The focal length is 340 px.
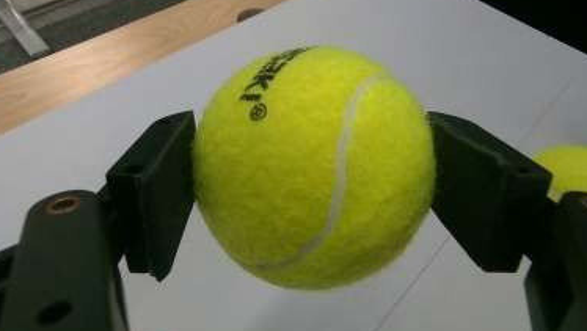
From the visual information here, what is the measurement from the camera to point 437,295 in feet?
0.76

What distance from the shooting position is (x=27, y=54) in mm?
1248

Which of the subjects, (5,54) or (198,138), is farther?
(5,54)

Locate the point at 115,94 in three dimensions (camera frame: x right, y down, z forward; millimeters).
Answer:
(-161, -64, 301)

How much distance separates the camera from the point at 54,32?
1341mm

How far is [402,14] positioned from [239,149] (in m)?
0.41

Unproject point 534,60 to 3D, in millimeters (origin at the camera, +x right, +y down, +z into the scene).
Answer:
(279, -122, 397)

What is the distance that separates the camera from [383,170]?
0.266 ft

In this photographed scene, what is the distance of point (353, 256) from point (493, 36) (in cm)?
44.1

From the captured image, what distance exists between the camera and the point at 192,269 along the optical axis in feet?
0.73

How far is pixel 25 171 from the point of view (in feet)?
0.82

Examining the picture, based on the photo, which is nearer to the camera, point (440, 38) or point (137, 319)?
point (137, 319)

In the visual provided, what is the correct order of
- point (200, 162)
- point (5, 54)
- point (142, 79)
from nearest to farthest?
point (200, 162) → point (142, 79) → point (5, 54)

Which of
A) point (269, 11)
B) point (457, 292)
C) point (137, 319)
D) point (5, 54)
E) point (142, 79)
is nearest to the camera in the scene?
point (137, 319)

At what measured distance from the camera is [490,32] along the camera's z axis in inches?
16.56

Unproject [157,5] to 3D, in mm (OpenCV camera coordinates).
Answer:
(-619, -730, 1522)

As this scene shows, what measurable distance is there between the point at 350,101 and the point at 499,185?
0.04 metres

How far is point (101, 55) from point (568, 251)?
0.41 metres

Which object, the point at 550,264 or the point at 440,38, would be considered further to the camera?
the point at 440,38

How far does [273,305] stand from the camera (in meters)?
0.21

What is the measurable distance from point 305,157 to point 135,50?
0.36 m

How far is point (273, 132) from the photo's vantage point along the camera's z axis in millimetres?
80

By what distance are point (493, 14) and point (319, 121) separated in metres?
0.48
